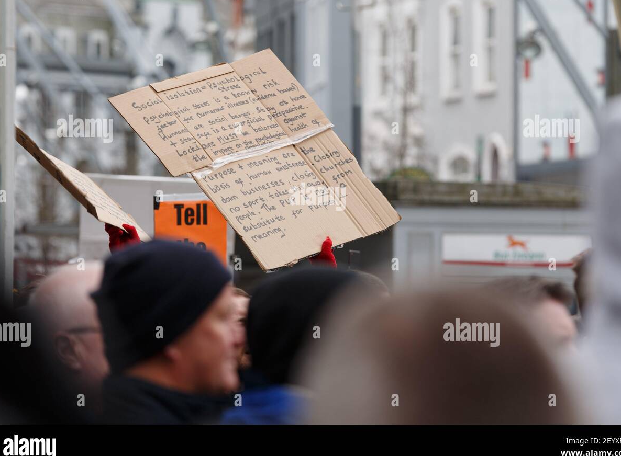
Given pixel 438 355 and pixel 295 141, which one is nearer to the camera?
pixel 438 355

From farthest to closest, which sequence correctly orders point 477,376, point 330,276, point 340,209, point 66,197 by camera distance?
point 66,197, point 340,209, point 330,276, point 477,376

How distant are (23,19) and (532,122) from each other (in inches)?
1768

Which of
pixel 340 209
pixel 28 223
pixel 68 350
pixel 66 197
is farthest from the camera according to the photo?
pixel 66 197

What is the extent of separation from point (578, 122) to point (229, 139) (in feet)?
69.3

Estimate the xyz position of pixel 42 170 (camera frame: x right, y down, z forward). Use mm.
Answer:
(-6028, -1302, 27324)

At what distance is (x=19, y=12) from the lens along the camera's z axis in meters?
33.3

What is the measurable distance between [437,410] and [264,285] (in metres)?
0.79

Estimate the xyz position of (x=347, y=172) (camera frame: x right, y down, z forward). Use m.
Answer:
(0.12, -0.17, 3.78)

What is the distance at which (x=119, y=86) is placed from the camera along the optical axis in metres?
45.2

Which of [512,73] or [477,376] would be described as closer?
[477,376]

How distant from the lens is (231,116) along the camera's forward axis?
3.76 m

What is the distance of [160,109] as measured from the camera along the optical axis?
3.75 metres

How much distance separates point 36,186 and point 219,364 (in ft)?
89.4

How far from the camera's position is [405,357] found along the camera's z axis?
146cm

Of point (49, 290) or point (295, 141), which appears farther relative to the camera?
point (295, 141)

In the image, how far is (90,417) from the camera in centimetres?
207

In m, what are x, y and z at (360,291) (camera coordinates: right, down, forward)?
(0.09, 0.11, 2.06)

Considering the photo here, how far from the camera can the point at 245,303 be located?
133 inches

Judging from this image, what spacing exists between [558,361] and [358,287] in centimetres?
68

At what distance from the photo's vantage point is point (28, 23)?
48.5 meters

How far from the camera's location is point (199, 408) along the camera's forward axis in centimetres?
210

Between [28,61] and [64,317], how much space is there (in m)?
29.2
